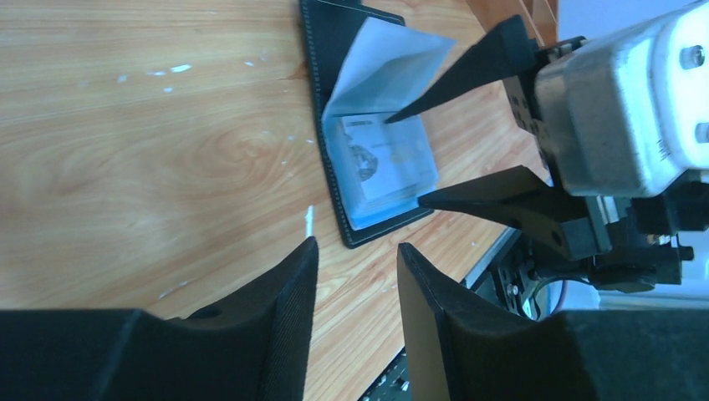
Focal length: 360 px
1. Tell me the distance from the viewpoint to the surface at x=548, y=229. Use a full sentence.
The estimated depth of the surface at x=548, y=229 from the camera is 174 mm.
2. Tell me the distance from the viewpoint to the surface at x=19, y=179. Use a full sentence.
The estimated depth of the surface at x=19, y=179 from the camera is 125 mm.
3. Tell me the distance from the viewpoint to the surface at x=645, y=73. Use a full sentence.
The estimated depth of the surface at x=645, y=73 from the camera is 86 mm.
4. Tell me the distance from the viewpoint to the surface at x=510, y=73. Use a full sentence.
The estimated depth of the surface at x=510, y=73 from the camera is 152 mm.
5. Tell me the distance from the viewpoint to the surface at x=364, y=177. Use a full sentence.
The estimated depth of the surface at x=364, y=177 from the camera is 227 mm.
